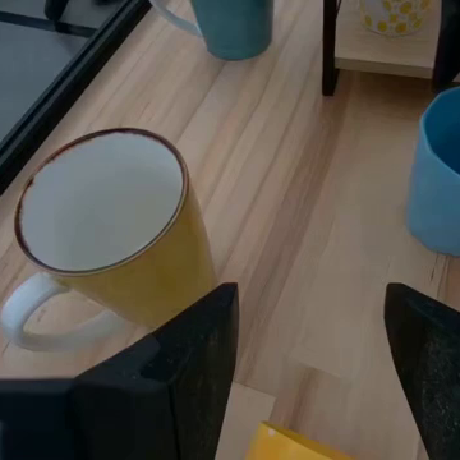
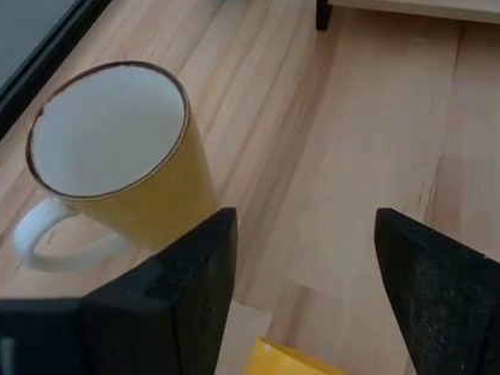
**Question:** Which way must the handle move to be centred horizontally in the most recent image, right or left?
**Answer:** right

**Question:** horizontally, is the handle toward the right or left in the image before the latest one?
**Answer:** left

